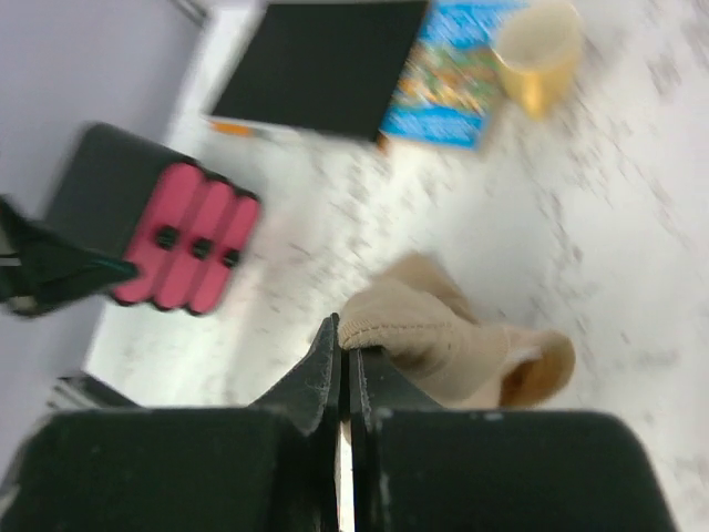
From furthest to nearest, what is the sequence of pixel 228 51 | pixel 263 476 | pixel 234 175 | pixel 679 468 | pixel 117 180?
pixel 228 51 > pixel 234 175 > pixel 117 180 > pixel 679 468 > pixel 263 476

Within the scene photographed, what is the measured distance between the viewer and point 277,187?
0.645 metres

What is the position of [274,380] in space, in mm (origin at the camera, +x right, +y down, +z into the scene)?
(-105, 153, 584)

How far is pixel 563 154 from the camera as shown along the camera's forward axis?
0.483 meters

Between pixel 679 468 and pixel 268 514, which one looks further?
pixel 679 468

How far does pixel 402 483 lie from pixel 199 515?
0.047ft

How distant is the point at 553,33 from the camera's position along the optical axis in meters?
0.438

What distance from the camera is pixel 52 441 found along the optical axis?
33 mm

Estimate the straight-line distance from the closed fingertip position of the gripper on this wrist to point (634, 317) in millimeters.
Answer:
395

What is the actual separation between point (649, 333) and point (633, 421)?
0.284 feet

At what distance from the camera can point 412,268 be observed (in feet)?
1.700

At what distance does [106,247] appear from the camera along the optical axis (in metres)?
0.495

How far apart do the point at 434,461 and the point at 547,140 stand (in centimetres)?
53.5

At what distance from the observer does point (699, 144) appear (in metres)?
0.430

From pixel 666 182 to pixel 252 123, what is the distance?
0.528m

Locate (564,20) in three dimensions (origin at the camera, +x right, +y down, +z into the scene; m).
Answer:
(0.208, -0.241, 0.420)

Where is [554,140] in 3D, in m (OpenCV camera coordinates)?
(0.230, -0.144, 0.490)

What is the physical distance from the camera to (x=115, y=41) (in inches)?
28.45

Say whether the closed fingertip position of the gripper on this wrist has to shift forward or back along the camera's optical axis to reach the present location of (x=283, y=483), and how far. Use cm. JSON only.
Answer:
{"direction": "back", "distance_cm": 11.0}

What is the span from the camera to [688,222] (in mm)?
421

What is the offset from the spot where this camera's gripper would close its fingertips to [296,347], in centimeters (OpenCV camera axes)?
(-7.3, 8.6, 43.0)

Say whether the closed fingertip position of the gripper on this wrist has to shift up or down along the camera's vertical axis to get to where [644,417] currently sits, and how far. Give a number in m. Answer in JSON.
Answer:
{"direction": "down", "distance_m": 0.121}

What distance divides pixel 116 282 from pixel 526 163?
17.63 inches

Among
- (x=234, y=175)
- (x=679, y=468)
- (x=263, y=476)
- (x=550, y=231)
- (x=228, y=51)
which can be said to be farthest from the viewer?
(x=228, y=51)

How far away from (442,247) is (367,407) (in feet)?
1.513

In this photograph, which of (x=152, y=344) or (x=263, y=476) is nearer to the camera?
(x=263, y=476)
